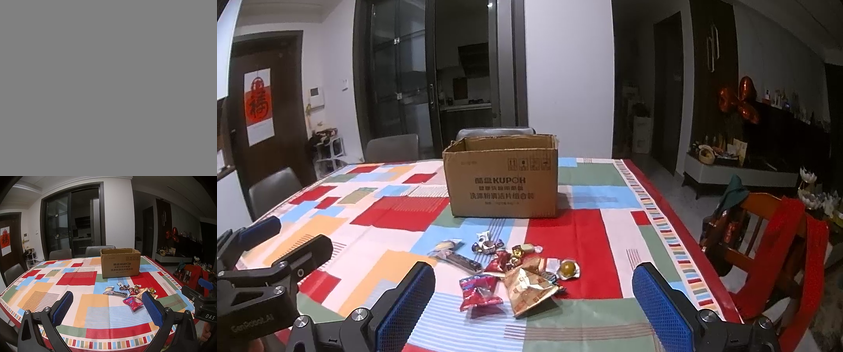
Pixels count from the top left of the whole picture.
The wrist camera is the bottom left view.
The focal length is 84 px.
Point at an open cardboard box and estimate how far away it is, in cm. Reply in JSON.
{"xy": [120, 263], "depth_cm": 46.3}
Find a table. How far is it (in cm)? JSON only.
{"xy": [40, 284], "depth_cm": 43.4}
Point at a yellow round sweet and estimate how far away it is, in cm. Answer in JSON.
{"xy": [151, 290], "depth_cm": 35.7}
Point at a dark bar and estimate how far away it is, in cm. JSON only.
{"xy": [120, 293], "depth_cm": 35.3}
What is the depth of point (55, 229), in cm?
150.2
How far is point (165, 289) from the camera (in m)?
0.365
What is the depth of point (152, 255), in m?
2.716
